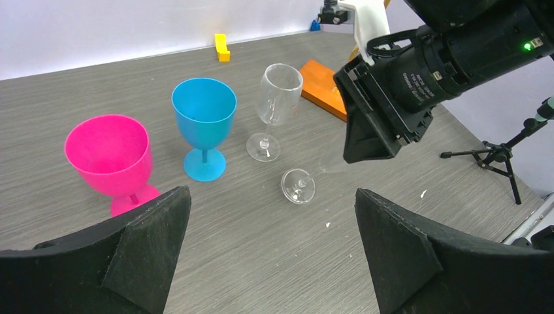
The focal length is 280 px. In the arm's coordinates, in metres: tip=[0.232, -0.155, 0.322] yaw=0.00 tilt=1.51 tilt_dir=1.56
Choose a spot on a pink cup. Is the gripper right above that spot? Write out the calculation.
Pink cup: pixel (108, 153)
Where the gripper would land: (230, 299)
Gap right in the picture ≈ -0.181 m
Gap up in the picture ≈ 0.151 m
Picture right, in the arm's axes = (cos(yaw), sin(yaw)) = (cos(0.00), sin(0.00)) = (1.000, 0.000)
Picture up, in the arm's axes = (-sin(yaw), cos(yaw)) = (0.000, 1.000)
Move = gap right · picture right + gap up · picture up = -0.181 · (1.000, 0.000) + 0.151 · (0.000, 1.000) = (-0.181, 0.151) m
New position = tip + move = (0.232, -0.155) + (-0.181, 0.151) = (0.051, -0.004) m
Length of the move = √((-0.181)² + 0.151²) = 0.236 m
Lined up (within 0.02 m)? 0.236 ≥ 0.02, so no
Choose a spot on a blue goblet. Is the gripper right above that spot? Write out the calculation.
Blue goblet: pixel (202, 97)
Where the gripper would land: (230, 299)
Gap right in the picture ≈ -0.073 m
Gap up in the picture ≈ 0.247 m
Picture right, in the arm's axes = (cos(yaw), sin(yaw)) = (cos(0.00), sin(0.00)) = (1.000, 0.000)
Picture up, in the arm's axes = (-sin(yaw), cos(yaw)) = (0.000, 1.000)
Move = gap right · picture right + gap up · picture up = -0.073 · (1.000, 0.000) + 0.247 · (0.000, 1.000) = (-0.073, 0.247) m
New position = tip + move = (0.232, -0.155) + (-0.073, 0.247) = (0.159, 0.092) m
Length of the move = √((-0.073)² + 0.247²) = 0.258 m
Lined up (within 0.02 m)? 0.258 ≥ 0.02, so no
